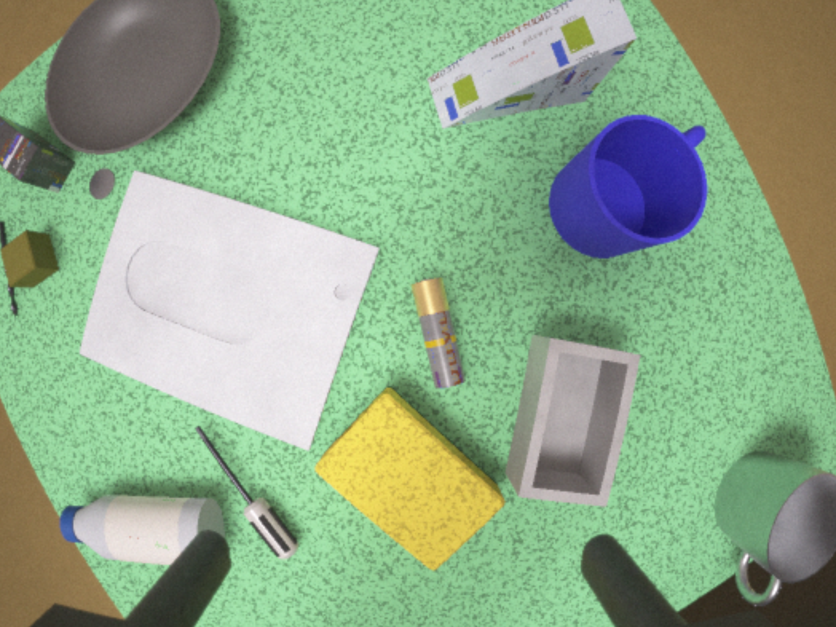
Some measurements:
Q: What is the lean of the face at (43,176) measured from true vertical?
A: Approximately 0°.
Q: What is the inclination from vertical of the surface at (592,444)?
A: Approximately 1°.
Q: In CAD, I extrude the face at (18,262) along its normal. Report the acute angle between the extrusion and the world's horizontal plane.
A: Approximately 90°.
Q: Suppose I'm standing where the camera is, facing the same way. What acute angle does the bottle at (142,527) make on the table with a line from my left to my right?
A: Approximately 3°.
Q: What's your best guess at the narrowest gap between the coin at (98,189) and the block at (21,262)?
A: Approximately 5 cm.
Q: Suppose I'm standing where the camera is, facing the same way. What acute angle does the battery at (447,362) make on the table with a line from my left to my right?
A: Approximately 77°.
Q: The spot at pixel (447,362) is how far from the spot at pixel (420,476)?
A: Approximately 7 cm.
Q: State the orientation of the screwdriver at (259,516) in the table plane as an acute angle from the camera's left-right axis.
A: Approximately 55°.
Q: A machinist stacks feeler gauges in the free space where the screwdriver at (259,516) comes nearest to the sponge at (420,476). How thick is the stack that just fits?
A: Approximately 5 cm.
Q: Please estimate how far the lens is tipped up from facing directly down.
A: Approximately 0°.
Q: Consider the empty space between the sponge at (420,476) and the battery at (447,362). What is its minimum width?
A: Approximately 2 cm.
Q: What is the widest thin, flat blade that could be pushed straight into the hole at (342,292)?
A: Approximately 1 cm.
